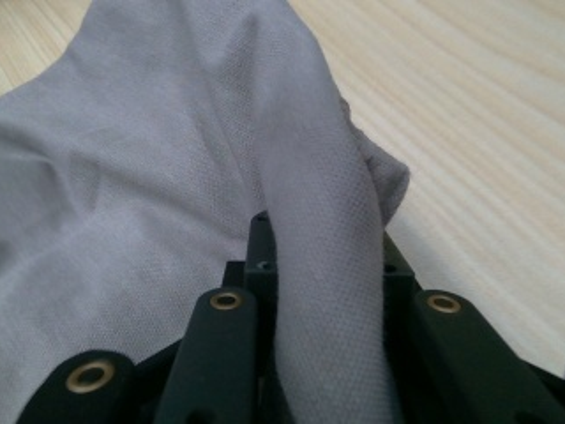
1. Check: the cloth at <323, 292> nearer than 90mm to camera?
Yep
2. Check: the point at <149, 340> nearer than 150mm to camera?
Yep
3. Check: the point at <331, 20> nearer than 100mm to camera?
Nope
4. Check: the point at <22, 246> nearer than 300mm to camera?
Yep
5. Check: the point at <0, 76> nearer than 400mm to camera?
Yep
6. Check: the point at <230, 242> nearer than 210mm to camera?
Yep
